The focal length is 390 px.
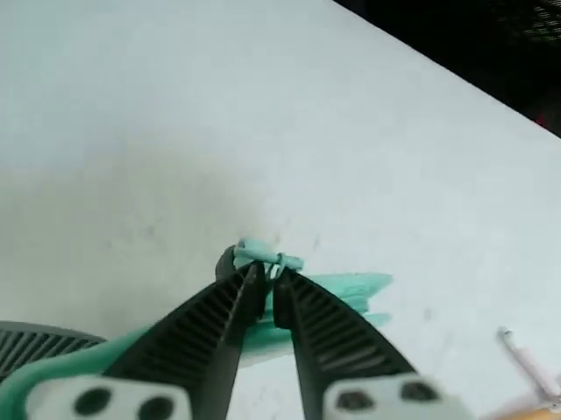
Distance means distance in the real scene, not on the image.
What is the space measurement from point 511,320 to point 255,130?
11.56 inches

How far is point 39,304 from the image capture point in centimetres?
30.9

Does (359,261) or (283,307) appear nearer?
(283,307)

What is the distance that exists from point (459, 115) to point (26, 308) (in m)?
0.436

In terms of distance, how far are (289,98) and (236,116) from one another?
0.058 m

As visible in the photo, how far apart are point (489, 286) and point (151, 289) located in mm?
300

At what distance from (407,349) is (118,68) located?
36.9cm

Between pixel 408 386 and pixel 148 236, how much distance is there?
0.293m

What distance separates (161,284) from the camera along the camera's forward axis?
0.324m

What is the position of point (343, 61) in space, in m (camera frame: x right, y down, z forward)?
(0.056, -0.157, 0.417)

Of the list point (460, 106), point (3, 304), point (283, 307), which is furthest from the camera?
point (460, 106)

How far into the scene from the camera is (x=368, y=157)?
387 mm

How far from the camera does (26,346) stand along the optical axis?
142mm

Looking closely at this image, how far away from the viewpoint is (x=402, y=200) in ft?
1.243

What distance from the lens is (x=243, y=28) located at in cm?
41.3

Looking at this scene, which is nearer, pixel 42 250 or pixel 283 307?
pixel 283 307

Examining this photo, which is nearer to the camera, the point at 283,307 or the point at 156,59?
the point at 283,307

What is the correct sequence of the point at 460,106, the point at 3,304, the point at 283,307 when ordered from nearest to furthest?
1. the point at 283,307
2. the point at 3,304
3. the point at 460,106

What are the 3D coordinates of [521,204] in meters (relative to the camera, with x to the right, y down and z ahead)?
(0.231, -0.006, 0.397)

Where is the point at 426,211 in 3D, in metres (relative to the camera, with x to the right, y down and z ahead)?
(0.131, 0.001, 0.379)

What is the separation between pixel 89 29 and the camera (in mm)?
388

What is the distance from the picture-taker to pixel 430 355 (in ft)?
1.116

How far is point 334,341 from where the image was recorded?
0.095 meters
